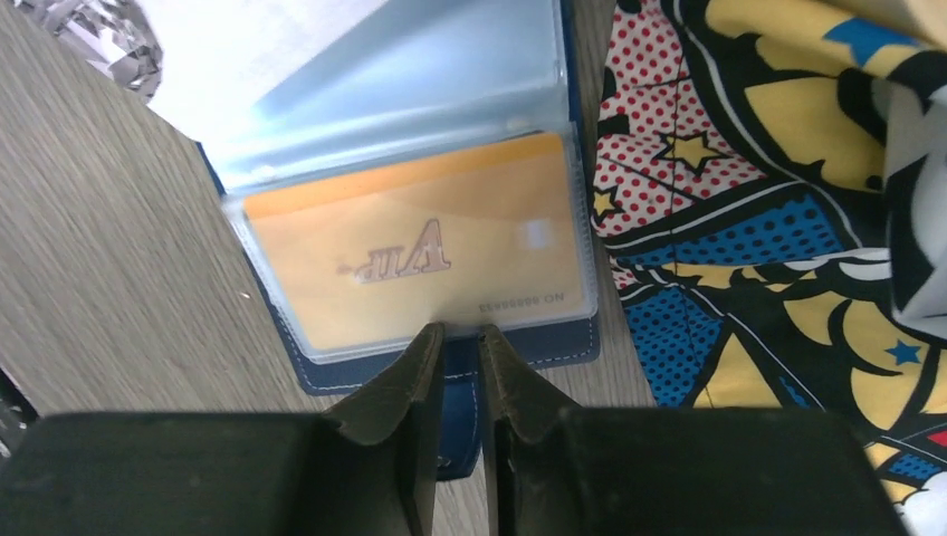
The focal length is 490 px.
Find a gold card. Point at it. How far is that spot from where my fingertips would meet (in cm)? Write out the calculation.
Where the fingertips would meet: at (457, 332), depth ≈ 14.9 cm
Gold card: at (409, 245), depth ≈ 13.5 cm
Forward = object depth - fingertip depth = 13.5 - 14.9 = -1.4 cm
Right of the fingertips ≈ -1.3 cm
Down from the fingertips ≈ -2.6 cm
Straight-line distance = sqrt(forward^2 + right^2 + down^2) = sqrt((-1.4)^2 + (-1.3)^2 + (-2.6)^2) = 3.2 cm
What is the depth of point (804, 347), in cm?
14.2
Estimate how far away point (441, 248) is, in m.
0.13
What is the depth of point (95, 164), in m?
0.14
